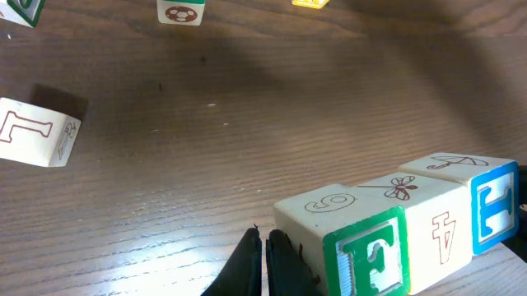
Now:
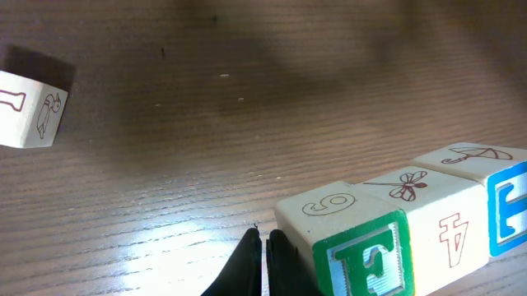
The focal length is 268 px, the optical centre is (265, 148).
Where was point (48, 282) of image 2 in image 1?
[57, 286]
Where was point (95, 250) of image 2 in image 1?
[99, 256]
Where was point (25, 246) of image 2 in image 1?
[39, 253]
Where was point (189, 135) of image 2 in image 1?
[182, 155]
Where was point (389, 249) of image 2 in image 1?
moved
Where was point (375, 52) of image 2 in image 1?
[338, 83]
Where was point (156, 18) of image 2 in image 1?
[154, 60]
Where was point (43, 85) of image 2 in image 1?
[66, 116]
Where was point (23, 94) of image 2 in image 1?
[50, 124]
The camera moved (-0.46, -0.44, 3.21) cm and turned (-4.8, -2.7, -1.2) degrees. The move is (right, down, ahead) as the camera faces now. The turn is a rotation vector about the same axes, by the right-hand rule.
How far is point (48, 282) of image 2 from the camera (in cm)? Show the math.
Match in image 1: (57, 286)
Lens distortion: small
With the camera's turn undone = (57, 286) rotated by (4.8, 2.7, 1.2) degrees = (81, 251)
Disparity in x = 81 - 48 = 33 px
Pixels from centre = 81 - 265 = -184 px
Depth = (focal length * move right - pixels from centre * move ahead) / disparity = (268 * (-0.46) - (-184) * 3.21) / 33 = (-123.28 - (-590.64)) / 33 = 467.36 / 33 = 14.2 cm
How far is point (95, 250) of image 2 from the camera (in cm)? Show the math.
Match in image 1: (99, 256)
Lens distortion: small
With the camera's turn undone = (99, 256) rotated by (4.8, 2.7, 1.2) degrees = (118, 225)
Disparity in y = 225 - 250 = -25 px
Pixels from centre = 225 - 148 = 77 px
Depth = (focal length * move down - pixels from centre * move ahead) / disparity = (268 * (-0.44) - 77 * 3.21) / (-25) = (-117.92 - 247.17) / (-25) = -365.09 / (-25) = 14.6 cm
